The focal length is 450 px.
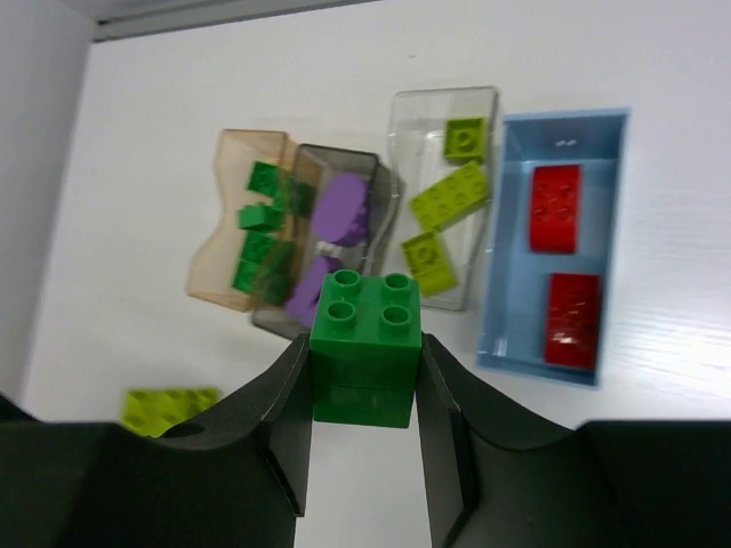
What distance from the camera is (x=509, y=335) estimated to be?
342 millimetres

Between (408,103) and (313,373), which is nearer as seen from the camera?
(313,373)

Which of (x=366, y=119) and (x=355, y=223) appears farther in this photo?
(x=366, y=119)

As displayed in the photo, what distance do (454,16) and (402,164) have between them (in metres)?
0.140

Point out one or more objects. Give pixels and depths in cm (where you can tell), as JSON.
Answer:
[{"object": "loose lime brick", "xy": [169, 409], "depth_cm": 22.4}, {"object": "clear bin", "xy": [423, 137]}, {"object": "dark grey bin", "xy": [332, 160], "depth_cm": 38.2}, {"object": "tan-orange bin", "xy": [230, 184], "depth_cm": 43.6}, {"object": "dark green brick", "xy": [366, 314], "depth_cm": 13.7}]

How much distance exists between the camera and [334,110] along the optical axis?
44.6cm

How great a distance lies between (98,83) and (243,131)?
0.378 meters

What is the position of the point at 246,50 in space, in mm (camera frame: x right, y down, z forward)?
(-146, -262, 510)

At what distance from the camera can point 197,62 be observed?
21.47 inches

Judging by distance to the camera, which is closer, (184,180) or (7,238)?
(184,180)

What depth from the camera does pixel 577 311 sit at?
1.001 ft

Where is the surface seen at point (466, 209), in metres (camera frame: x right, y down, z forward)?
(0.074, -0.056, 0.357)

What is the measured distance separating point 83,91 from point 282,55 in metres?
0.365

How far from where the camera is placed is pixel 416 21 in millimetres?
415

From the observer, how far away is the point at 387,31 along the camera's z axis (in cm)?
42.7

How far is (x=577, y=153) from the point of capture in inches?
12.77

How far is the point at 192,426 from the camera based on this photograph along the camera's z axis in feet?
0.250

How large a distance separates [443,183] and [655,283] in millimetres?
169
